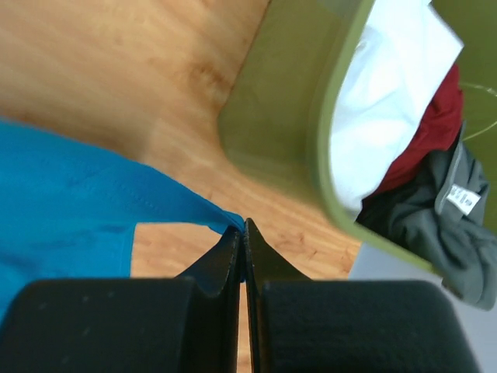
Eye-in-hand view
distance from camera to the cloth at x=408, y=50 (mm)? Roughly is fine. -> That's 259 millimeters.
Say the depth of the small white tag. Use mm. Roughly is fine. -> It's 330 millimeters away.
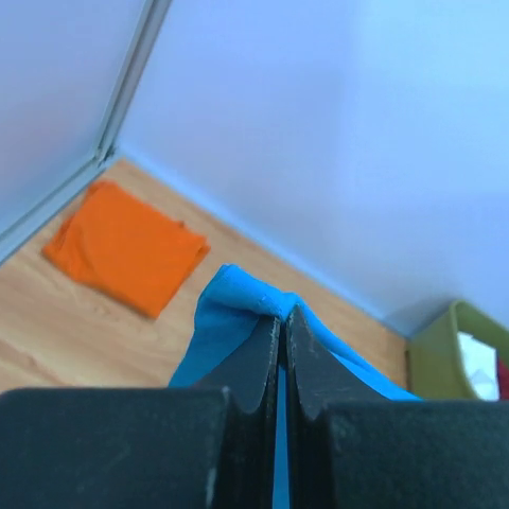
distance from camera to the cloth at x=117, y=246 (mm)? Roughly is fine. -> That's 666 millimeters.
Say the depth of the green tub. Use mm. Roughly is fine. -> It's 850 millimeters away.
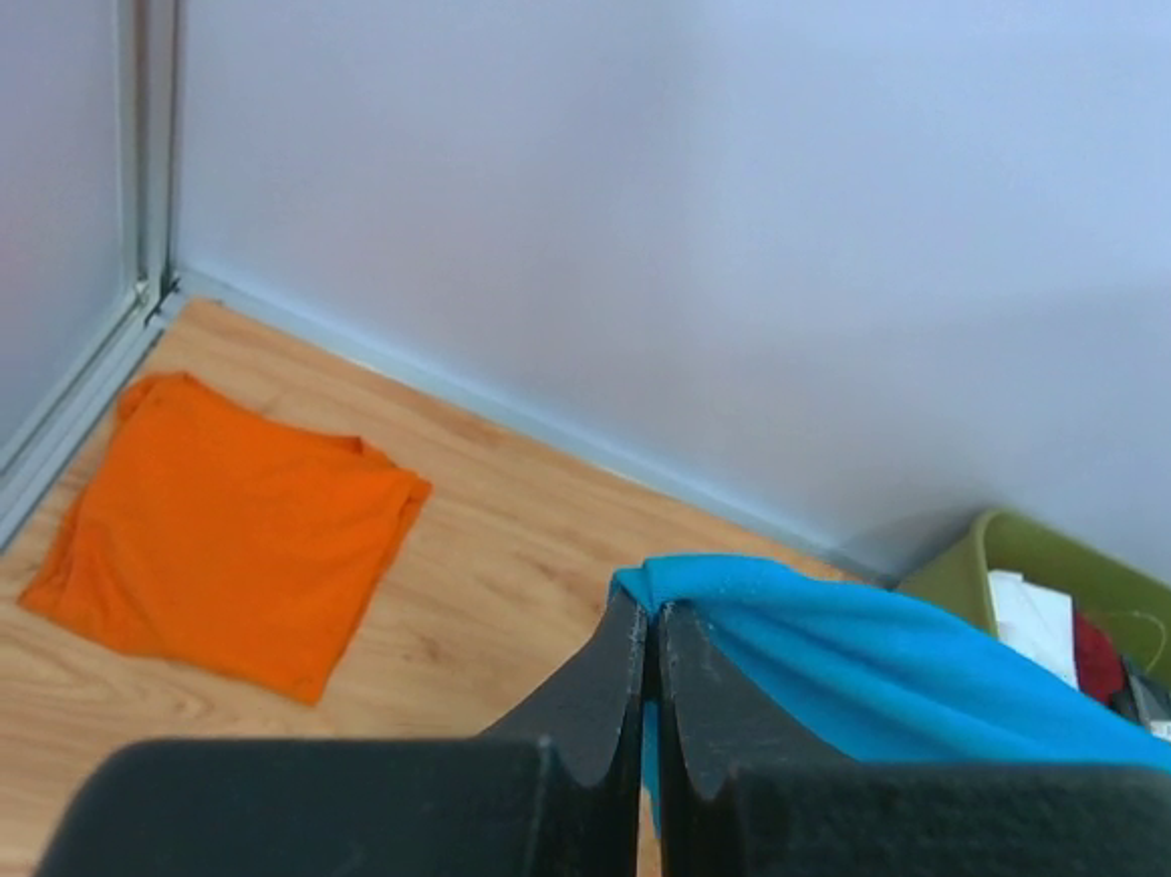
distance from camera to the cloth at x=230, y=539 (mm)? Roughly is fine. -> That's 569 millimeters.
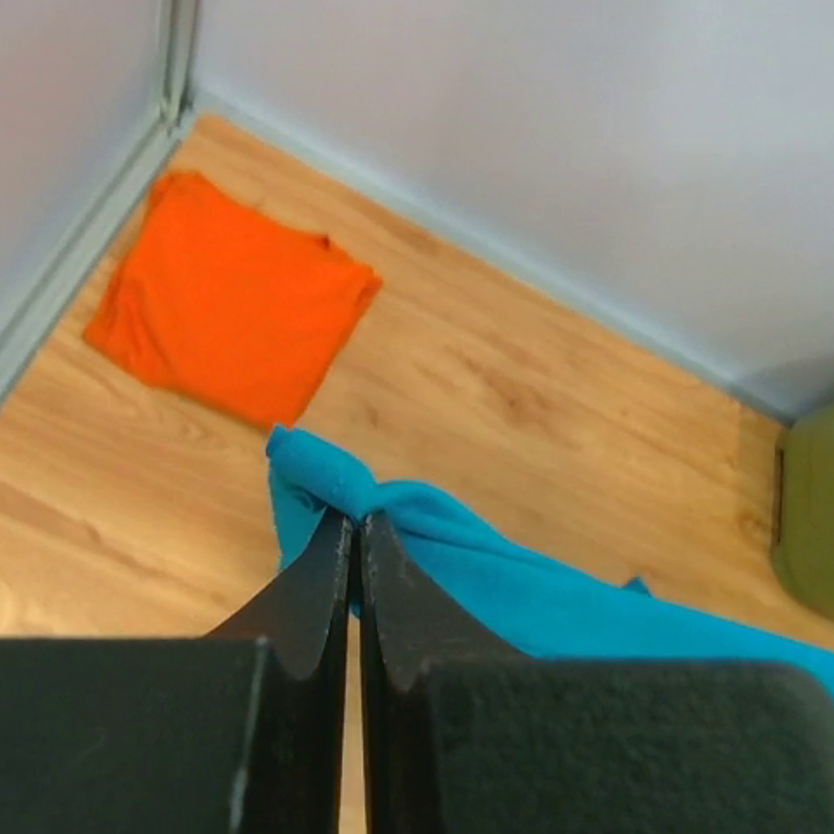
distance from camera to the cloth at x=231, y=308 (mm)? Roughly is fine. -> That's 614 millimeters.
